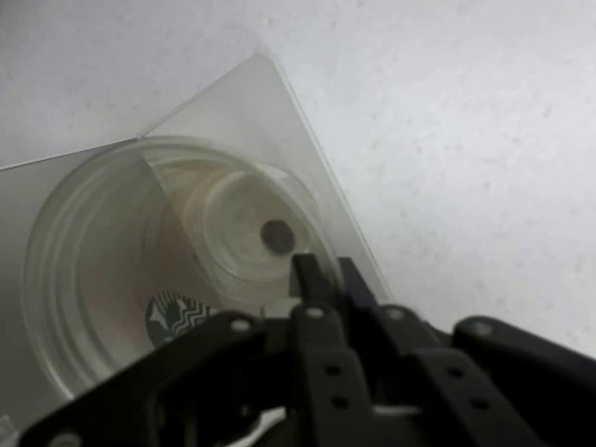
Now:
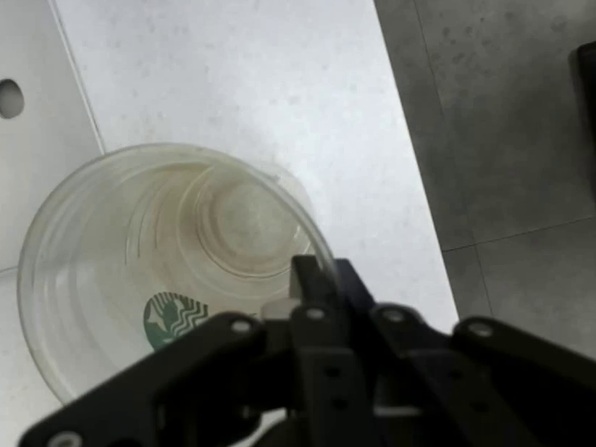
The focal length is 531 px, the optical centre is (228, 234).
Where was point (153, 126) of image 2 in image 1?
[427, 244]
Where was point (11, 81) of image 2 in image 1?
[279, 219]
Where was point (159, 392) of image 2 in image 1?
on the gripper
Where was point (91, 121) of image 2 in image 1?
[365, 251]
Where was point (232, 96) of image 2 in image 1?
[521, 209]
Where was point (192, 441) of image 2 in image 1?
on the gripper
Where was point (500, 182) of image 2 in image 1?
out of view
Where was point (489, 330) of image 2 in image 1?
on the gripper
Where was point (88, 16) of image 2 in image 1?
[346, 144]
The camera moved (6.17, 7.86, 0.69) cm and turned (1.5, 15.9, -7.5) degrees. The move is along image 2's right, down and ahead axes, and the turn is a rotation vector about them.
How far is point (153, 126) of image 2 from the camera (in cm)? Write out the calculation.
Match in image 1: (427, 244)
Lens distortion: small
Without the rotation = (427, 244) rotated by (-1.5, -15.9, 7.5) degrees = (268, 272)
Disparity in y = 272 − 126 = 146 px
Pixels from centre = 272 − 234 = 38 px
Depth = (focal length × move down − pixels from centre × move ahead) ÷ disparity = (531 × 7.86 − 38 × 0.69) ÷ 146 = (4173.66 − 26.22) ÷ 146 = 4147.44 ÷ 146 = 28.4 cm
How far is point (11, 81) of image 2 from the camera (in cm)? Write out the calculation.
Match in image 1: (279, 219)
Lens distortion: small
Without the rotation = (279, 219) rotated by (-1.5, -15.9, 7.5) degrees = (131, 230)
Disparity in y = 230 − 81 = 149 px
Pixels from centre = 230 − 234 = -4 px
Depth = (focal length × move down − pixels from centre × move ahead) ÷ disparity = (531 × 7.86 − (-4) × 0.69) ÷ 149 = (4173.66 − (-2.76)) ÷ 149 = 4176.42 ÷ 149 = 28.0 cm
